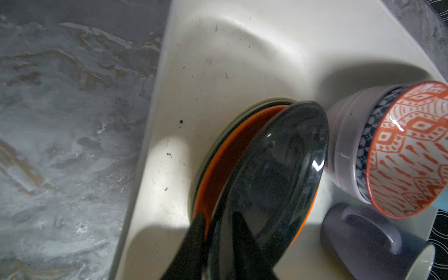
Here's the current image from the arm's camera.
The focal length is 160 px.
1. At what distance from the camera does the lavender bowl at x=344, y=145 appear (cm)?
14.6 centimetres
2. Distance from camera to the spot at pixel x=273, y=35: does it exceed 7 centimetres? True or false?
True
3. Say the depth of the spot at pixel x=146, y=177. (Unit: cm)
13.5 centimetres
4. What is the distance between the camera and the spot at pixel x=143, y=234 (cm)?
14.1 centimetres
5. Depth estimate for the spot at pixel x=392, y=260, please. (Unit: cm)
17.1 centimetres
6. dist the spot at pixel x=124, y=86 to the lavender bowl at x=344, y=145 (cm)?
19.6 centimetres
7. Of the spot at pixel x=76, y=28 and the spot at pixel x=187, y=200, which one is farther from the camera?
The spot at pixel x=187, y=200
